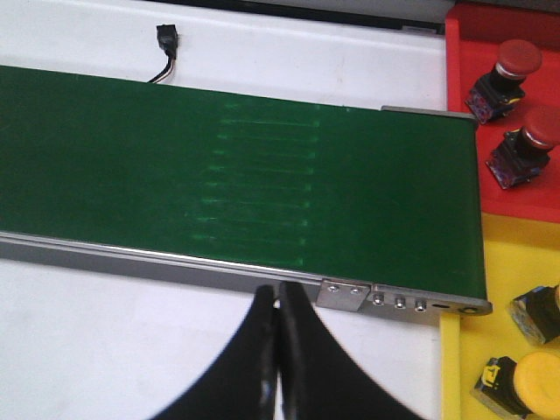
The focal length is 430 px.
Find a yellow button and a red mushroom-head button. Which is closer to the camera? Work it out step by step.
Yellow button: at (537, 371), depth ≈ 25.9 cm
Red mushroom-head button: at (520, 57), depth ≈ 37.0 cm
Comparison: 25.9 < 37.0
Closer: yellow button
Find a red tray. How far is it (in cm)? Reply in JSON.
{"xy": [477, 28], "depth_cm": 47.0}
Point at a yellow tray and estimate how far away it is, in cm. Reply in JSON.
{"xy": [521, 248], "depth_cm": 37.2}
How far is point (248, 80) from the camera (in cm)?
46.2
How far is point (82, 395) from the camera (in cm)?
32.3
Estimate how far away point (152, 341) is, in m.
0.34
